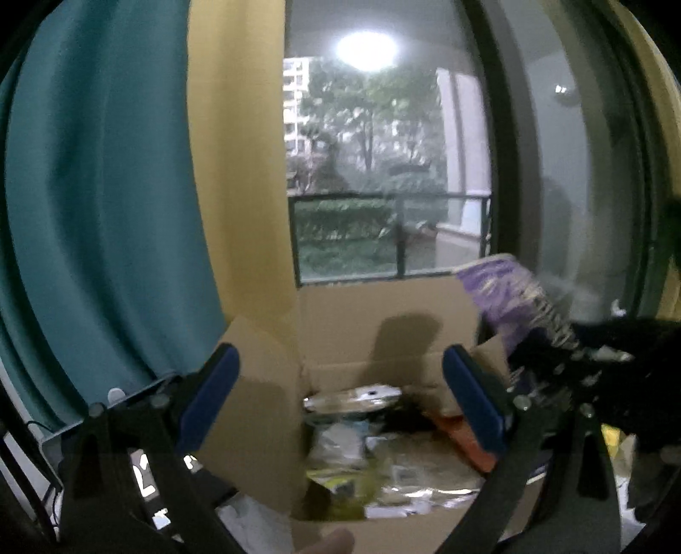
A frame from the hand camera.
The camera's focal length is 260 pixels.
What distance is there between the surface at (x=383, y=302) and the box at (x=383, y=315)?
approximately 1.9 centimetres
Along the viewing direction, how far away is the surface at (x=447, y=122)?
approximately 32.5 centimetres
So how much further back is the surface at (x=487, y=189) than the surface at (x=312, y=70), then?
approximately 7.3 centimetres
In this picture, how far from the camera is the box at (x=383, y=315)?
approximately 34.5 centimetres
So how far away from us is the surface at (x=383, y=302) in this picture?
approximately 34.4 centimetres
